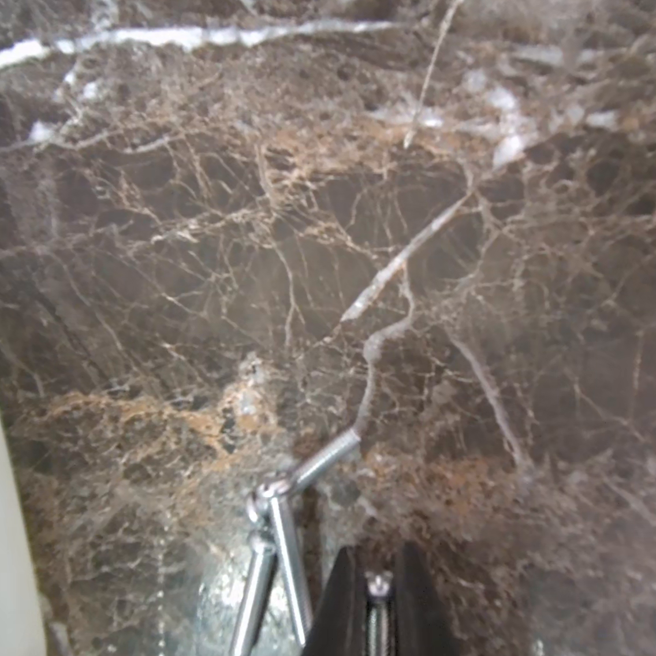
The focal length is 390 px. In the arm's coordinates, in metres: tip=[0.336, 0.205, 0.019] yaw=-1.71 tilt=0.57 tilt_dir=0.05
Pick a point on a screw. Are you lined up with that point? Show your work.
Screw: pixel (377, 584)
Going straight down, the gripper lands at: (375, 567)
Gap right in the picture ≈ 0.001 m
Gap up in the picture ≈ -0.003 m
Picture right, in the arm's axes = (cos(yaw), sin(yaw)) = (cos(-1.71), sin(-1.71)) = (-0.139, -0.990)
Picture up, in the arm's axes = (-sin(yaw), cos(yaw)) = (0.990, -0.139)
Move = gap right × picture right + gap up × picture up = 0.001 × (-0.139, -0.990) + (-0.003) × (0.990, -0.139) = (-0.003, -0.001) m
New position = tip + move = (0.336, 0.205) + (-0.003, -0.001) = (0.333, 0.204) m
Distance to move = √((-0.003)² + (-0.001)²) = 0.003 m
Lined up (within 0.02 m)? 0.003 < 0.02, so yes
